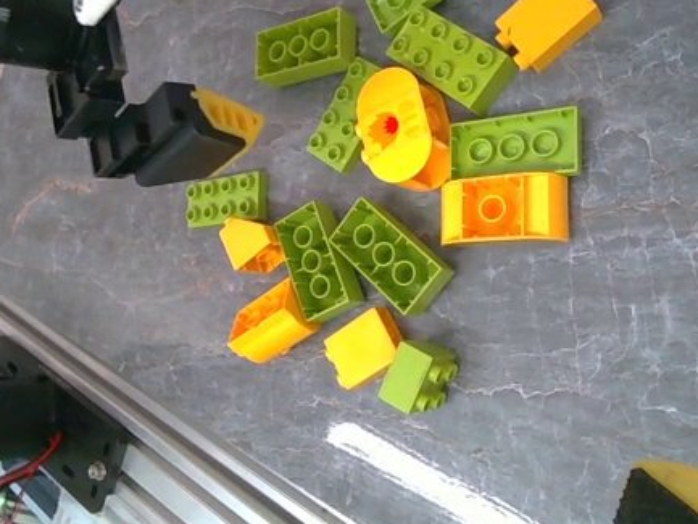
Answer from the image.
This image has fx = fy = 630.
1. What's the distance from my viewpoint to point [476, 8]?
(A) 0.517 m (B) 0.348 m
B
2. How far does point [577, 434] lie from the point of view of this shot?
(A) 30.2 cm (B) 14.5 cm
A
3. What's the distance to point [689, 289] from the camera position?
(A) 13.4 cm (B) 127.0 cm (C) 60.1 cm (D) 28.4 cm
D
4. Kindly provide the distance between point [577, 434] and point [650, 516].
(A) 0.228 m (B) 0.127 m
A
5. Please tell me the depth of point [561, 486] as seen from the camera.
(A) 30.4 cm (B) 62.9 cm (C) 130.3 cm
A
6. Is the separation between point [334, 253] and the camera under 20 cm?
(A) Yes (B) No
B
